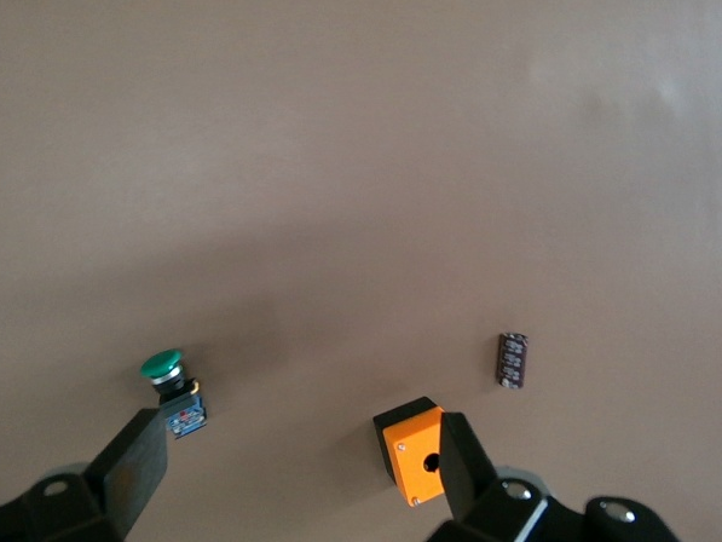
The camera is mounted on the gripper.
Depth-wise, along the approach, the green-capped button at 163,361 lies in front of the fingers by 28.0 cm.
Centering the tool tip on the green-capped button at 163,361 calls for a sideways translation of 15.4 cm to the left.
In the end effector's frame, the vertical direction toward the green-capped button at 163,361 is down.
